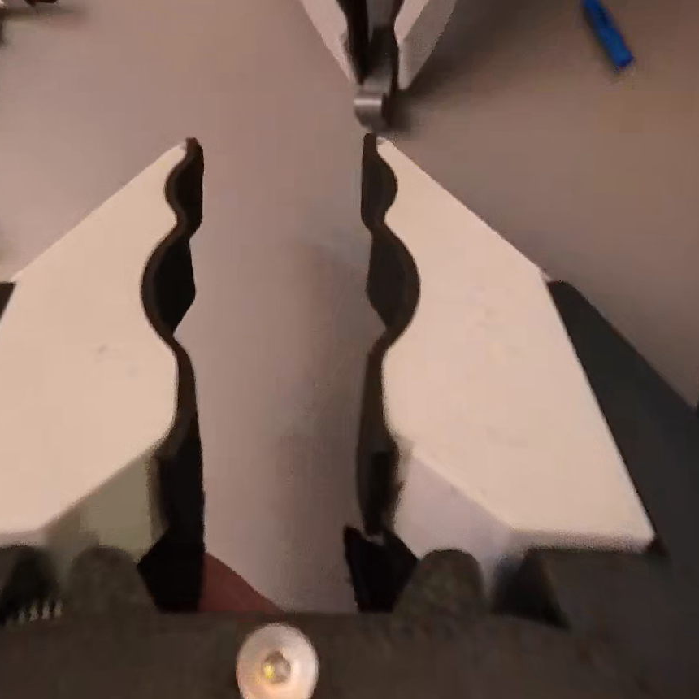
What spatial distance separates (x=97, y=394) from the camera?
76mm

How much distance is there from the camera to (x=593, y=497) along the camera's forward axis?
0.073m

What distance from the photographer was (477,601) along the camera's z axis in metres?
0.064

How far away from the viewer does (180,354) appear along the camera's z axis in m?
0.082

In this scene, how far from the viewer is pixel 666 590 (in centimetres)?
6.7

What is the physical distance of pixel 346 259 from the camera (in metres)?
0.187
